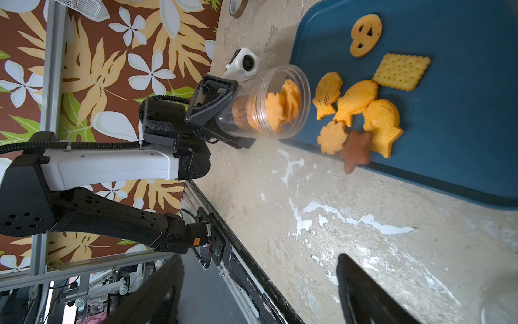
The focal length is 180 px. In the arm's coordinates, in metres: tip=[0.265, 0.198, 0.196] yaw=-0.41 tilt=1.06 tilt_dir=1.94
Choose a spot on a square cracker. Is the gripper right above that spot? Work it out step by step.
Square cracker: at (400, 71)
Spot straight below the gripper: (386, 231)
Error right in the image ≈ 0.038 m
Error up in the image ≈ 0.163 m
Image right, in the arm's axes = (cos(yaw), sin(yaw)) = (cos(-0.41), sin(-0.41)) = (0.917, -0.399)
Image up, in the arm's axes = (-sin(yaw), cos(yaw)) = (0.399, 0.917)
Move = error right × image right + error up × image up = 0.038 × (0.917, -0.399) + 0.163 × (0.399, 0.917) = (0.100, 0.134) m
Goal = tip + move = (0.265, 0.198) + (0.100, 0.134) = (0.365, 0.332) m
Length of the move = √(0.100² + 0.134²) = 0.167 m
Lined up (within 0.02 m)? 0.167 ≥ 0.02, so no
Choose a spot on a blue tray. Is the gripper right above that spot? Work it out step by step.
Blue tray: at (456, 149)
Spot straight below the gripper: (386, 231)
Error right in the image ≈ 0.067 m
Error up in the image ≈ 0.076 m
Image right, in the arm's axes = (cos(yaw), sin(yaw)) = (cos(-0.41), sin(-0.41)) = (0.917, -0.399)
Image up, in the arm's axes = (-sin(yaw), cos(yaw)) = (0.399, 0.917)
Move = error right × image right + error up × image up = 0.067 × (0.917, -0.399) + 0.076 × (0.399, 0.917) = (0.092, 0.043) m
Goal = tip + move = (0.265, 0.198) + (0.092, 0.043) = (0.357, 0.241) m
Length of the move = √(0.092² + 0.043²) = 0.102 m
Lined up (within 0.02 m)? 0.102 ≥ 0.02, so no
